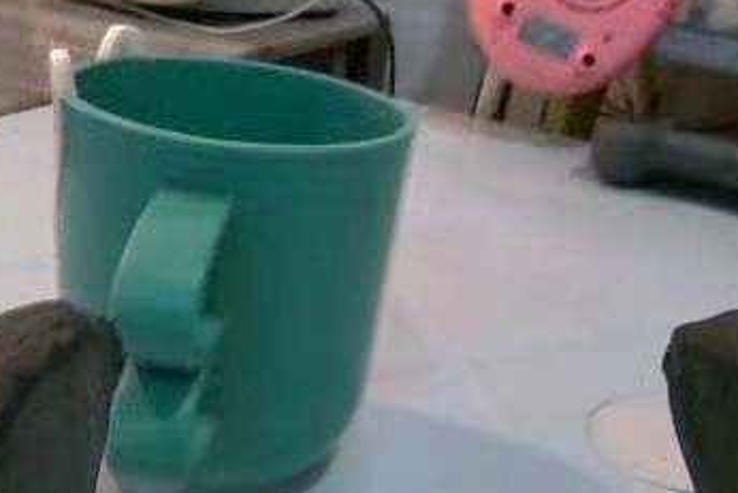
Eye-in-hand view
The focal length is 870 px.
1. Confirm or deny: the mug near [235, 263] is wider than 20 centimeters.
nope
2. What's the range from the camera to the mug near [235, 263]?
roughly 17.0 centimeters
